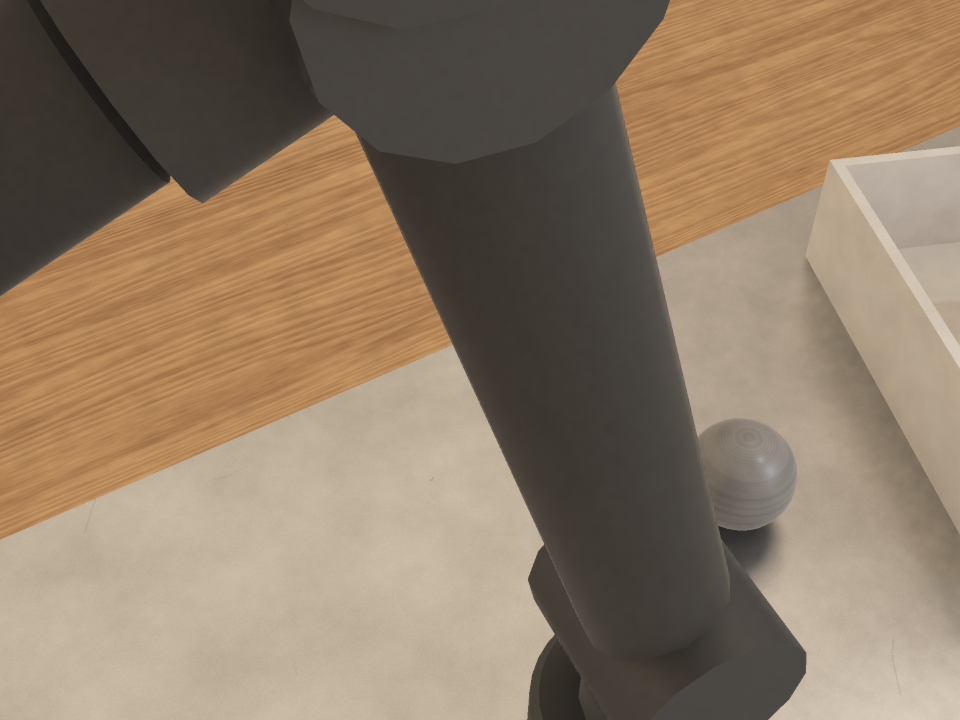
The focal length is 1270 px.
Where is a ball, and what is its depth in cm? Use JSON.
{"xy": [747, 472], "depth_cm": 62.0}
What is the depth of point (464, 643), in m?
0.609
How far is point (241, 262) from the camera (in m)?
2.198
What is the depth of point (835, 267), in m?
0.769
